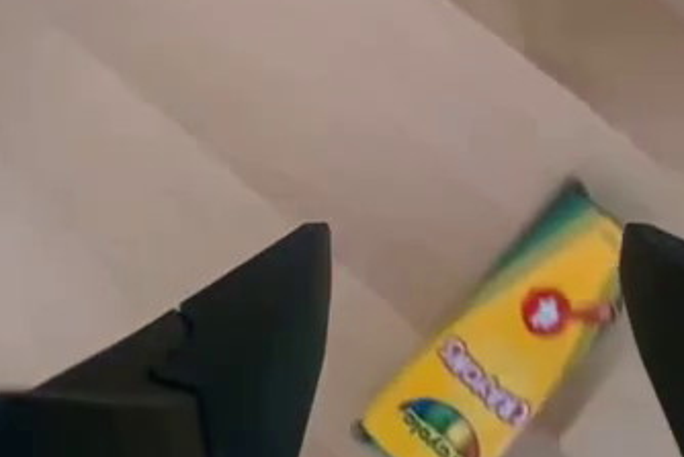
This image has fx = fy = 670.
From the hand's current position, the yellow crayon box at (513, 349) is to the right.
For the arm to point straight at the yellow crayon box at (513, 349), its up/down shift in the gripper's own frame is 7.2 centimeters down.
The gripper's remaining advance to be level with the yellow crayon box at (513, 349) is 6.8 centimeters.
